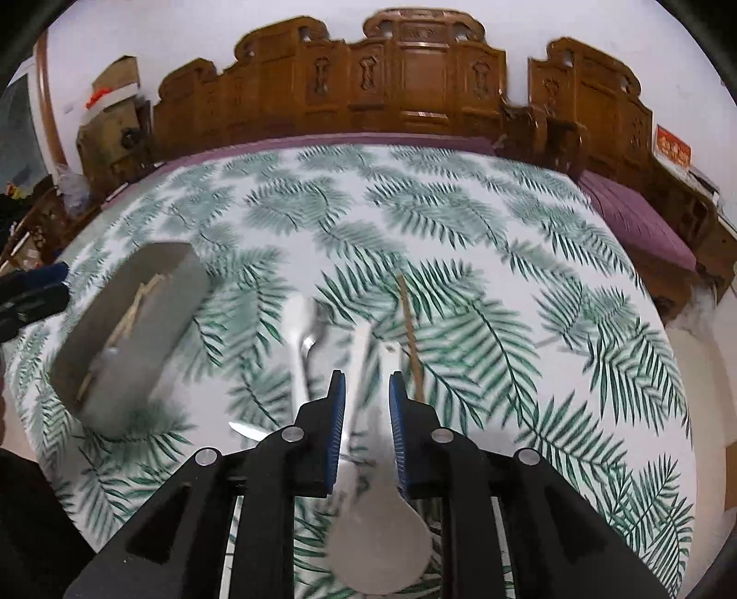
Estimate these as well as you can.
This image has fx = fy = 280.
Q1. Which sits further from the lens, pixel 211,235 or pixel 273,443?
A1. pixel 211,235

Q2. i need the depth for pixel 370,172
Answer in cm.
A2. 45.6 centimetres

Q3. Report the depth value at pixel 373,149. Answer in cm.
A3. 55.0 centimetres

Q4. From the camera's point of view, is pixel 213,418 more than 30 centimetres away? Answer yes or no.
A4. no

Q5. In terms of distance to the camera, which is greater: pixel 330,303 or pixel 443,408?
A5. pixel 330,303

